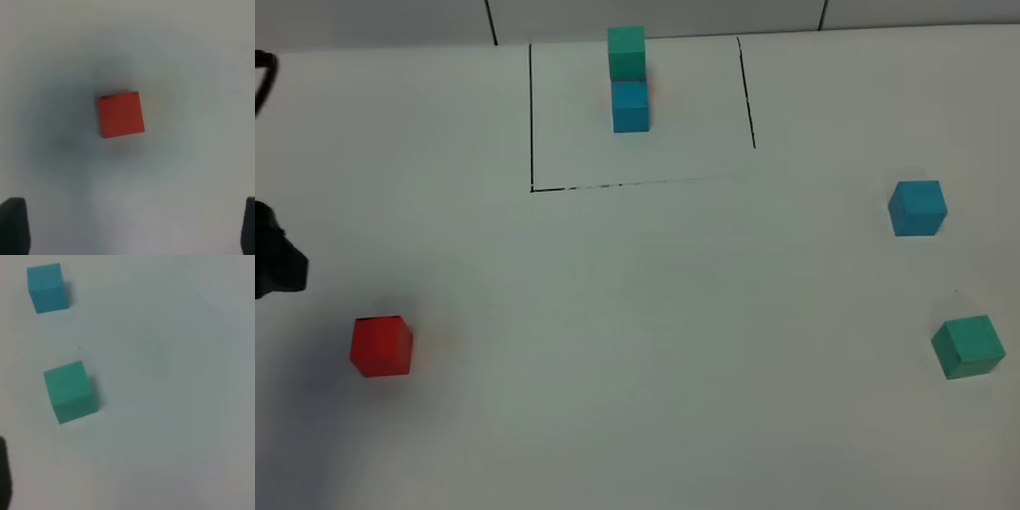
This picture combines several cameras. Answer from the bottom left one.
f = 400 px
Gripper needs to go left or right to reach the teal-green cube near [70, 391]? left
Distance, please: fingertips to the blue cube near [47, 287]. Give it in centimetres. 34.1
What is the remaining forward travel for the fingers to reach the teal-green cube near [70, 391] (centimetres)? 21.1
